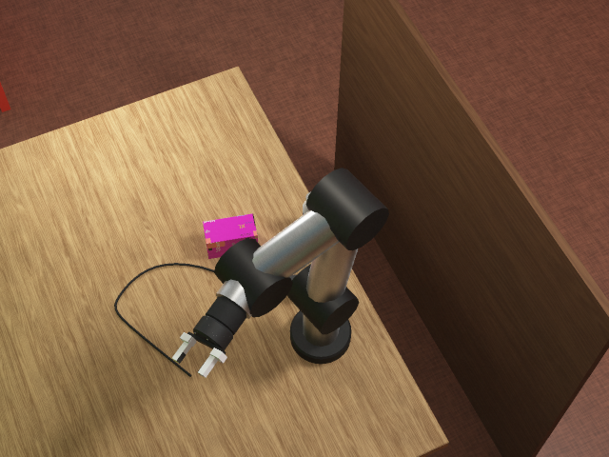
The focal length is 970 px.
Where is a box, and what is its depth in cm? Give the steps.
Position in the image: (227, 233)
Opposite edges: (205, 240), (256, 232)
Size in the image = √((256 − 205)² + (240 − 232)²) = 52 px
Physical size ≈ 12.0 cm
Distance = focal length × physical size ÷ size in the image = 970 × 12.0 ÷ 52 = 223.8 cm
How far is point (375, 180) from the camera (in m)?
2.94
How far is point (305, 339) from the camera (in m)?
2.17
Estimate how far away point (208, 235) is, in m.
2.27
